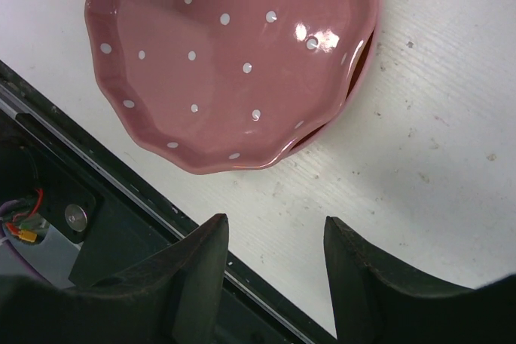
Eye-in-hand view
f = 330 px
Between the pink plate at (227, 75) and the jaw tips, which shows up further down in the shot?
The jaw tips are further down in the shot.
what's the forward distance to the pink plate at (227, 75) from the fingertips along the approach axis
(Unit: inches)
About 5.1 in along the axis.
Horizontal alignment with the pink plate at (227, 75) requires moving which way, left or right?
From what I can see, left.
